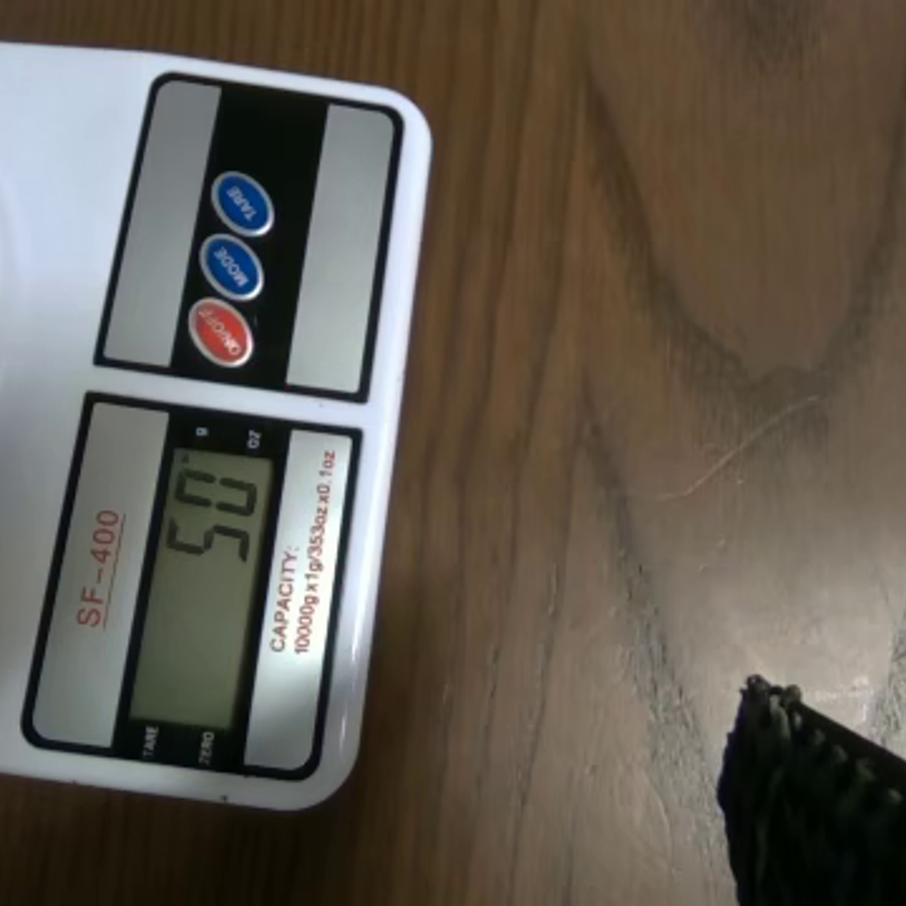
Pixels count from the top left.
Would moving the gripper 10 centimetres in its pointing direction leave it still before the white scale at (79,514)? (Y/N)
N

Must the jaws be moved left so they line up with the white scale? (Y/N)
Y

